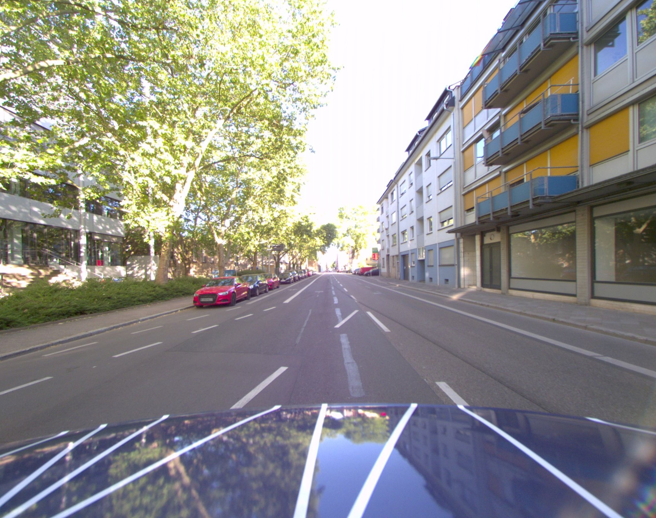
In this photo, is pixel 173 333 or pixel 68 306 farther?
pixel 68 306

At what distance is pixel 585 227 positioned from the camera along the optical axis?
29.8 ft

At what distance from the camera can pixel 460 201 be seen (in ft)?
57.2

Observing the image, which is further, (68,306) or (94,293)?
(94,293)

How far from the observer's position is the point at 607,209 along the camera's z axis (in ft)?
27.7

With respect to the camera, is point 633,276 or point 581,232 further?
point 633,276

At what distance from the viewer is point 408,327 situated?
7.36m

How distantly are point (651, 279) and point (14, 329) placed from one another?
25007 millimetres

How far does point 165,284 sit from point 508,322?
53.1 ft

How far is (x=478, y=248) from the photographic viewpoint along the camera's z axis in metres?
15.4

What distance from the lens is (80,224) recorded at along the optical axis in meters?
18.9

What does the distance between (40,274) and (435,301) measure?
21.8m

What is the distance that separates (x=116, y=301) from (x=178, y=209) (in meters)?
6.24

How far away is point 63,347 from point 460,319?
11088mm

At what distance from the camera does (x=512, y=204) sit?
1061 centimetres

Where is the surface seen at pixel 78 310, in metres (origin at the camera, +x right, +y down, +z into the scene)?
(-8.68, 1.81, 9.02)

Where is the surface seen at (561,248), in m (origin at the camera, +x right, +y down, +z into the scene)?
(11.25, -0.47, 12.91)

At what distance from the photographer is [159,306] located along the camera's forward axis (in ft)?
42.2

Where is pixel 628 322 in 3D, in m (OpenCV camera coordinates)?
(8.04, 1.70, 7.07)

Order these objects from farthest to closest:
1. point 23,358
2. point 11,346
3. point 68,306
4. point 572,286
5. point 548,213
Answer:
point 548,213 → point 572,286 → point 68,306 → point 11,346 → point 23,358

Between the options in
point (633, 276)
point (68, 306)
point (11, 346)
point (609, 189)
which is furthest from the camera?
point (633, 276)

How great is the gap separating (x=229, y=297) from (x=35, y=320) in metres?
6.08

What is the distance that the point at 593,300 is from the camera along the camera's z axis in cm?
881
